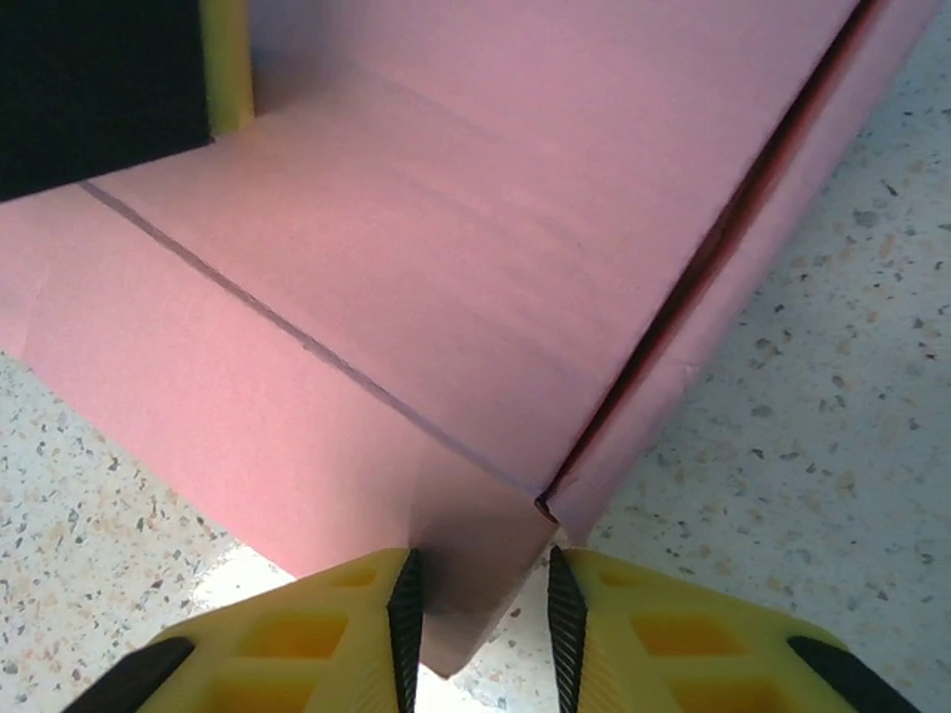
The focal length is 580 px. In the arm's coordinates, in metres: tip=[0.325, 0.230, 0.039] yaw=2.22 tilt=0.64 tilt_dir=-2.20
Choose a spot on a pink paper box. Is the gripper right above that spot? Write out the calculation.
Pink paper box: at (446, 266)
Where the gripper would land: (486, 578)
Offset right in the picture ≈ -0.003 m
Offset up in the picture ≈ 0.049 m
Picture right, in the arm's axes = (cos(yaw), sin(yaw)) = (cos(2.22), sin(2.22)) = (-0.605, 0.797)
Picture up, in the arm's axes = (-sin(yaw), cos(yaw)) = (-0.797, -0.605)
Move = offset right · picture right + offset up · picture up = -0.003 · (-0.605, 0.797) + 0.049 · (-0.797, -0.605) = (-0.037, -0.032) m
Goal = tip + move = (0.325, 0.230) + (-0.037, -0.032) = (0.288, 0.198) m
Distance to move = √((-0.037)² + (-0.032)²) = 0.049 m
Lined up (within 0.02 m)? 0.049 ≥ 0.02, so no
